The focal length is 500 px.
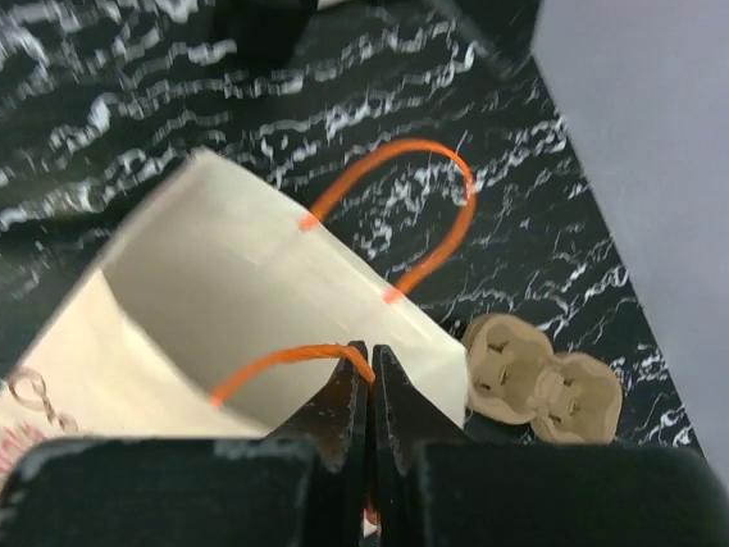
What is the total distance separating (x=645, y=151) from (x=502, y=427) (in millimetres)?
373

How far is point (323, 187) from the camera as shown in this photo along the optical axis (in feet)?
1.760

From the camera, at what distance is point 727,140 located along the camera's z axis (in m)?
0.516

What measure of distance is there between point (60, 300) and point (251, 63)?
0.294 metres

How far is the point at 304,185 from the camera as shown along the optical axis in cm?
52.9

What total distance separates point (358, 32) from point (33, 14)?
1.027 ft

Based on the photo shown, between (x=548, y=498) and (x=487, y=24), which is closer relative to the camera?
(x=548, y=498)

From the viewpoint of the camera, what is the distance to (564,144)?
0.673 metres

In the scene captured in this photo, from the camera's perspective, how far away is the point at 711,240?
0.574m

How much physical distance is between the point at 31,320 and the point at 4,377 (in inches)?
1.94

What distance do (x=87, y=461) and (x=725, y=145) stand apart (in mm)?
646

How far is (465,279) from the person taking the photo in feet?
1.937

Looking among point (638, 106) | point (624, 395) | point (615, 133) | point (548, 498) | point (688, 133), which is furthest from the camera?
point (624, 395)

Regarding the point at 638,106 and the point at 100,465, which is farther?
the point at 638,106

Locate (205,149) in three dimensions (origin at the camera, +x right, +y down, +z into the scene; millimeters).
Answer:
(-155, -121, 496)

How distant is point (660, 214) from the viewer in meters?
0.615

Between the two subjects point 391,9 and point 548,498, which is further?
point 391,9

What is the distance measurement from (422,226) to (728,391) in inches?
18.34

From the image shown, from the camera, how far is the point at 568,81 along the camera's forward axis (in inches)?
25.40

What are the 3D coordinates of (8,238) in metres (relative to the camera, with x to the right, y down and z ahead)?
(-0.300, -0.029, 0.426)

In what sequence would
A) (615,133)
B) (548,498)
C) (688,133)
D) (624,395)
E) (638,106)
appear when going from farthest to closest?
(624,395)
(615,133)
(638,106)
(688,133)
(548,498)

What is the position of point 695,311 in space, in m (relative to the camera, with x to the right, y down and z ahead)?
(0.426, 0.049, 0.630)

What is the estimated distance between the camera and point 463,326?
58.2cm
